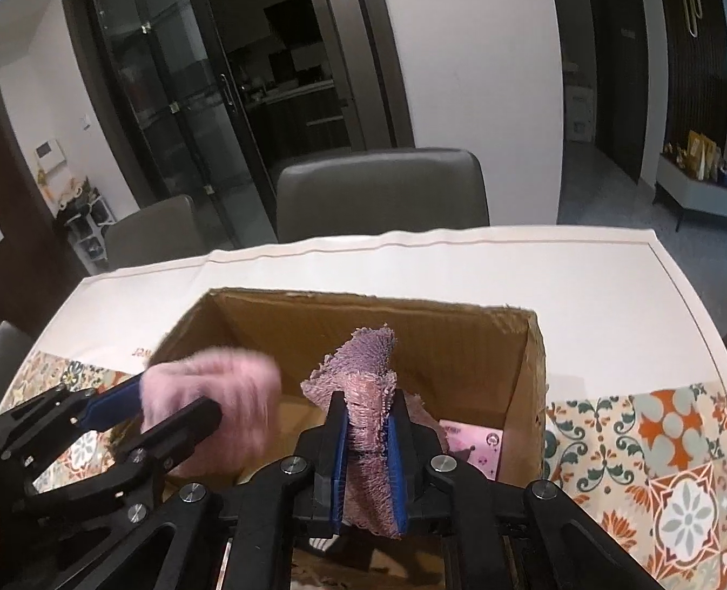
depth of the point at (x=480, y=366)
[centimetres] Leave out the unit.
Answer:
19.3
In this picture, how far from the camera is the point at (x=139, y=438), in centimetres? Leave out the unit.
Answer:
10.0
Could you estimate how far the point at (x=89, y=377) is from the camera, in centimetres? Leave out the unit.
Answer:
42.8
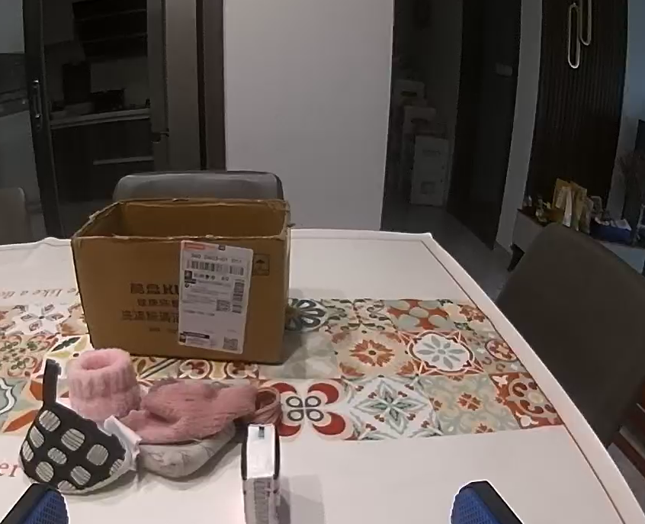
depth of the point at (x=403, y=205)
[centimetres] Leave out the unit.
Answer:
389.1
In this picture, how far from the camera is the point at (x=614, y=245), in centimetres? Leave out the unit.
Answer:
235.7
Could you estimate how far the point at (x=545, y=46) is from the camera, in centimetres? Leave out the unit.
Answer:
229.4
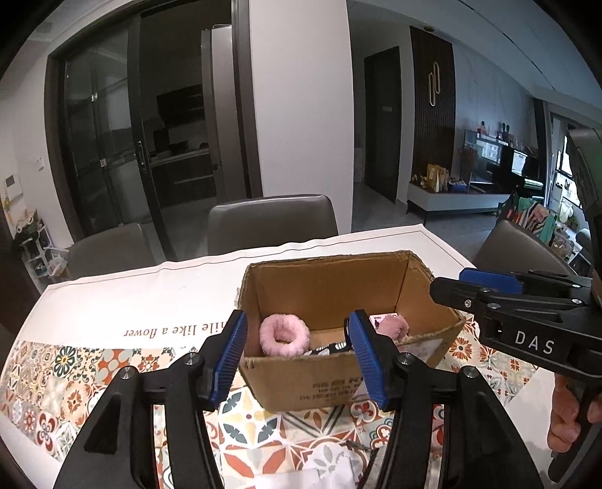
depth of the point at (x=313, y=159)
[centimetres] Leave out the unit.
Answer:
130.0
In this picture, how far from the camera is the point at (x=378, y=308), in centimetres? Leave out the unit.
Answer:
35.5
Could you estimate how far the point at (x=180, y=122) is from the camera, in centimetres? Leave out the unit.
Answer:
264.8
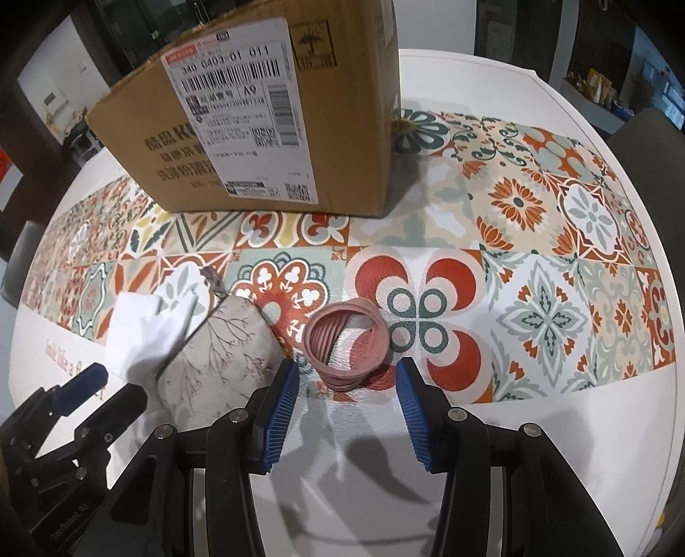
depth of the point at (x=279, y=179)
[centimetres] Leave out the unit.
Answer:
15.6
In this picture, how far from the camera is the point at (x=570, y=282), in centimetres? Leave out the unit.
Answer:
14.0
Could you estimate how far the point at (x=546, y=330) is from the camera, in centimetres? Leave out the unit.
Answer:
13.2
